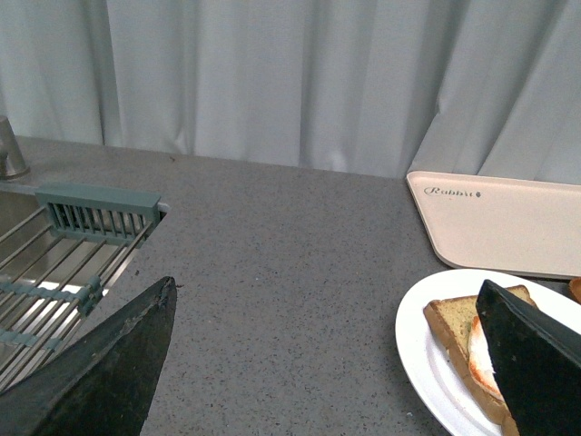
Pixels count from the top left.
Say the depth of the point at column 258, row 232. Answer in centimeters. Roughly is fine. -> 51 centimeters
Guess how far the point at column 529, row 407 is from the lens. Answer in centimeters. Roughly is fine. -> 8 centimeters
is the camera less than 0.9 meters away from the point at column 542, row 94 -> yes
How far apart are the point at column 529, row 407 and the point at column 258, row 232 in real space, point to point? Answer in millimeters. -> 438 millimeters
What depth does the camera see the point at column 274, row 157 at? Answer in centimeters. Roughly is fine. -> 69 centimeters
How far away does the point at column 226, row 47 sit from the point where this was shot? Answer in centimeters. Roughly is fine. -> 59 centimeters
